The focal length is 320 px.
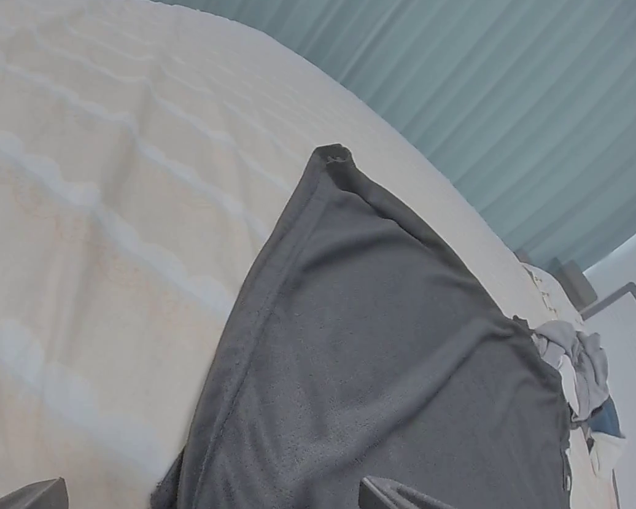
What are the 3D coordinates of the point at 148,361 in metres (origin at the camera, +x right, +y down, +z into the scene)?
(-0.063, 0.040, 0.104)

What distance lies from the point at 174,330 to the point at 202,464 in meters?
0.057

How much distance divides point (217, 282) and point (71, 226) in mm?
75

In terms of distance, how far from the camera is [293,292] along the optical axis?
0.614 feet

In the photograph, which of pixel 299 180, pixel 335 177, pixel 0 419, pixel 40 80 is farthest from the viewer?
pixel 335 177

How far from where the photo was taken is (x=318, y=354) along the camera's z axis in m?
0.166

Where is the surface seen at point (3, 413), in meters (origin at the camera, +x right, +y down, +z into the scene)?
(-0.105, 0.051, 0.064)

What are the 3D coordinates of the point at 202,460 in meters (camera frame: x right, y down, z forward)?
(-0.037, 0.071, 0.090)

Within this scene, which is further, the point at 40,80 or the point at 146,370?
the point at 40,80

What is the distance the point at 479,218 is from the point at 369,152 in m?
0.878

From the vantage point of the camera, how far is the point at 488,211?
1.727 metres

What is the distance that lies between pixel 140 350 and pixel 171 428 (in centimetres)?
3.3

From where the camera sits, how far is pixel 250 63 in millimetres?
561

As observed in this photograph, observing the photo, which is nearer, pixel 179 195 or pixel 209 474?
pixel 209 474

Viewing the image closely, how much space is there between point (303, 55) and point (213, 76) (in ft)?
4.391

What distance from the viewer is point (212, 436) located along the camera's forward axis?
98 millimetres

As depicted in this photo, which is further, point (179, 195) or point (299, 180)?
point (299, 180)

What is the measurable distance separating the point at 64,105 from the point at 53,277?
14.6cm

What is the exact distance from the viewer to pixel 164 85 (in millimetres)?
275

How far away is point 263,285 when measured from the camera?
170 millimetres

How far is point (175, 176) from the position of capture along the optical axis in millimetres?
190

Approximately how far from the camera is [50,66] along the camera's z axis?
0.190 meters

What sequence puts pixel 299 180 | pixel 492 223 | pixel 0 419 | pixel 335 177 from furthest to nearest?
pixel 492 223 → pixel 335 177 → pixel 299 180 → pixel 0 419
